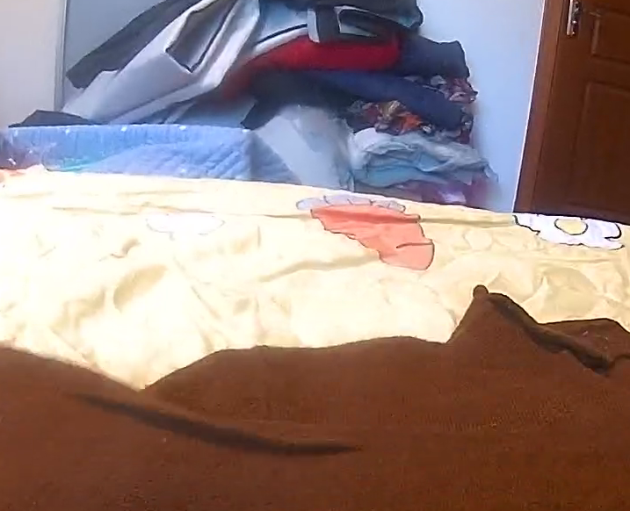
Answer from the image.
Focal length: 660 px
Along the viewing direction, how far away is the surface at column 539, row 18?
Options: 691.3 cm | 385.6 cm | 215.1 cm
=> 215.1 cm
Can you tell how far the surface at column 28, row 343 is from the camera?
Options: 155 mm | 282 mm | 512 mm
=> 282 mm
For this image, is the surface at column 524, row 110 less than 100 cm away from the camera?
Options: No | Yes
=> No
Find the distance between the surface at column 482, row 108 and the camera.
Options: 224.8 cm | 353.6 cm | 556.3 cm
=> 224.8 cm
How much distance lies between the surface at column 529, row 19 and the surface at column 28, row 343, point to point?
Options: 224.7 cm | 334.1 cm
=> 224.7 cm
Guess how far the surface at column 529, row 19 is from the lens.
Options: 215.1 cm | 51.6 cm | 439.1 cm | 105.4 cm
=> 215.1 cm
